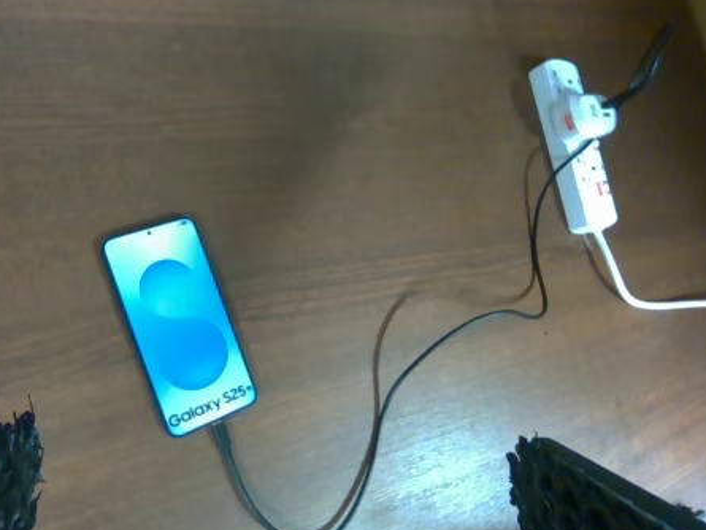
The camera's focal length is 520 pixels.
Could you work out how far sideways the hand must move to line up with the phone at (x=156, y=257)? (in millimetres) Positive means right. -100
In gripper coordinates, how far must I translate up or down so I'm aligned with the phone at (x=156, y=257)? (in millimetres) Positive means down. 87
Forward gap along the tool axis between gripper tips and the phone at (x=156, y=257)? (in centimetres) 29.4
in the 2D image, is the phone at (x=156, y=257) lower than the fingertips no
